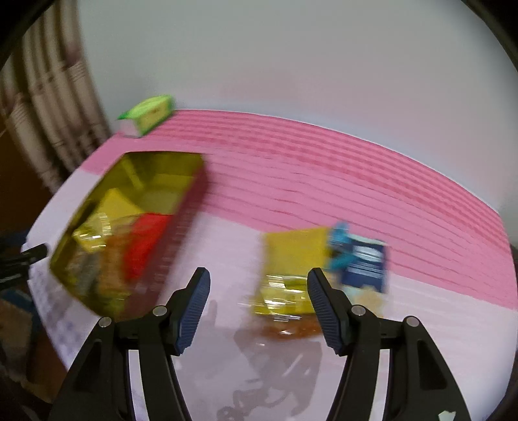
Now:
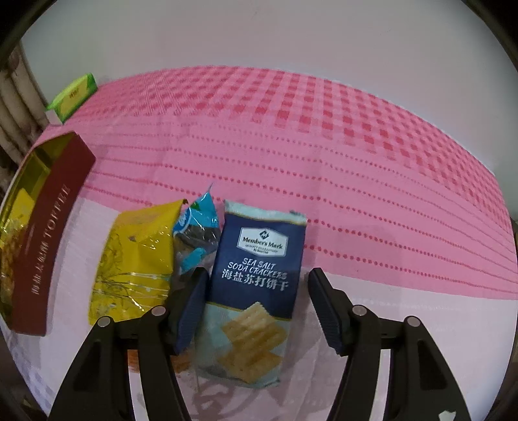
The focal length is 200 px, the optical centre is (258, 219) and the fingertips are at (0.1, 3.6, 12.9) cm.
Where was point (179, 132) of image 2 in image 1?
[294, 178]
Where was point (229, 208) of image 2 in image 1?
[348, 235]
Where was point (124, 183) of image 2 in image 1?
[258, 210]
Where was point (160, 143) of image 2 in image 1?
[280, 184]
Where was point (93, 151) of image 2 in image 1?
[207, 175]
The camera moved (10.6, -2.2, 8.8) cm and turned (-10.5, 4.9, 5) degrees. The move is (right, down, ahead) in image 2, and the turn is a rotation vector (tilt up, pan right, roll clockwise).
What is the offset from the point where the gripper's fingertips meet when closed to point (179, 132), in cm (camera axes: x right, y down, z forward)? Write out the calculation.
In image 1: (294, 178)
Lens distortion: too large to triangulate
Depth ≈ 18.9 cm
Right of the camera ≈ -8.5 cm
Down from the camera ≈ -9.4 cm
Offset = (right, down, depth) − fingertips = (-8.5, -9.4, 18.9) − (0.1, 3.6, 12.9) = (-8.6, -13.0, 6.0) cm
Would closing now pinch that exact spot? no
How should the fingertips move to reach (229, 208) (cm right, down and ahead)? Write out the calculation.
In image 1: (348, 235)
Lens distortion: too large to triangulate
Depth ≈ 13.4 cm
Right of the camera = (x − centre x) × depth ÷ focal length = (229 − 258) × 13.4 ÷ 200 = -1.9 cm
Down from the camera = (y − centre y) × depth ÷ focal length = (208 − 219) × 13.4 ÷ 200 = -0.7 cm
Offset = (right, down, depth) − fingertips = (-1.9, -0.7, 13.4) − (0.1, 3.6, 12.9) = (-2.0, -4.3, 0.5) cm
Would closing now pinch that exact spot? no
